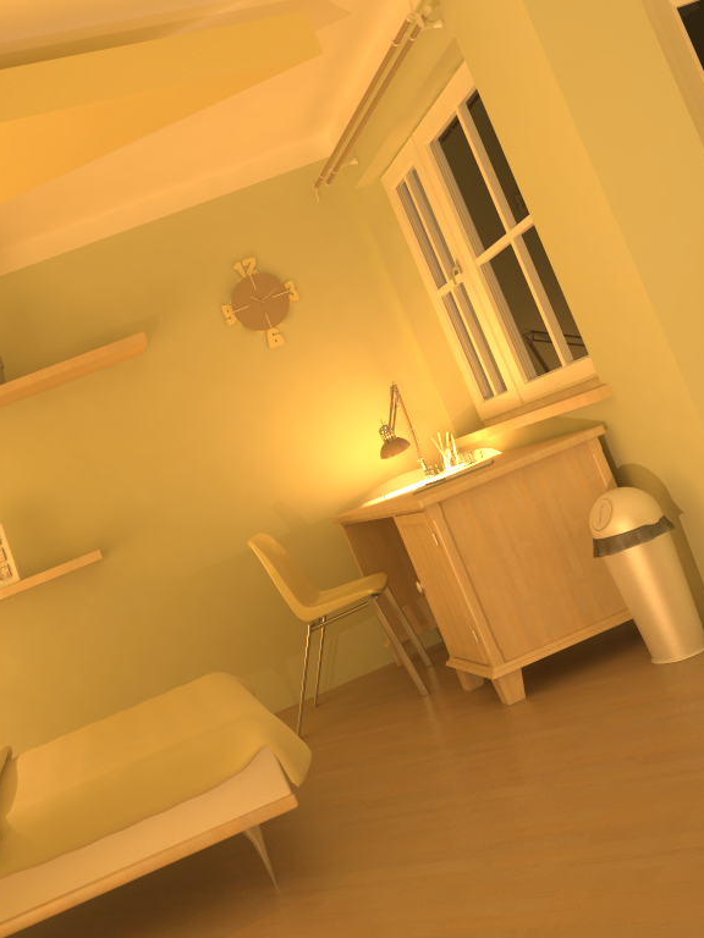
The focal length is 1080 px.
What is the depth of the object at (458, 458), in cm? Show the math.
Opposite edges: (442, 457), (480, 452)
Real size ≈ 16.5 cm
Size in the image = √((480 - 442)² + (457 - 452)²) = 38 px
Distance = focal length · real size / size in the image = 1080 · 16.5 / 38 = 468.9 cm
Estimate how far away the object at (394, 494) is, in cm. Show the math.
Opposite edges: (363, 503), (434, 479)
Real size ≈ 32.7 cm
Size in the image = √((434 - 363)² + (503 - 479)²) = 75 px
Distance = focal length · real size / size in the image = 1080 · 32.7 / 75 = 470.9 cm
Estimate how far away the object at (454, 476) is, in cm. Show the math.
Opposite edges: (417, 489), (494, 458)
Real size ≈ 30.8 cm
Size in the image = √((494 - 417)² + (489 - 458)²) = 83 px
Distance = focal length · real size / size in the image = 1080 · 30.8 / 83 = 400.8 cm
